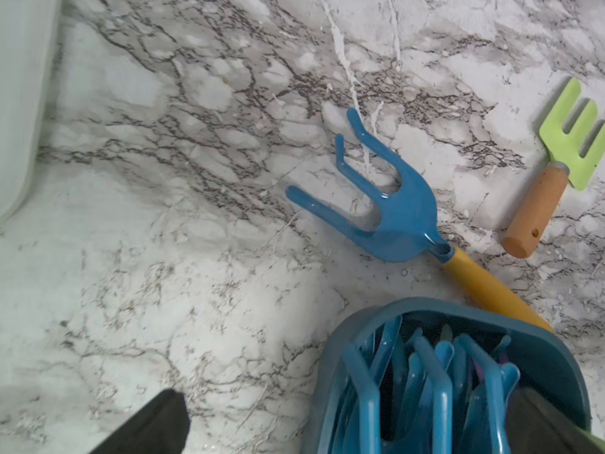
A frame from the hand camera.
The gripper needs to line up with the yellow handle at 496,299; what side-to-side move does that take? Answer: 0.109 m right.
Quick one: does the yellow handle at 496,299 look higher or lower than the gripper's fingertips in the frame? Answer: Higher.
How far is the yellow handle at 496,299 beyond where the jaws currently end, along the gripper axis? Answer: 0.123 m.
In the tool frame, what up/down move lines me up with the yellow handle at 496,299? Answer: 0.068 m down.
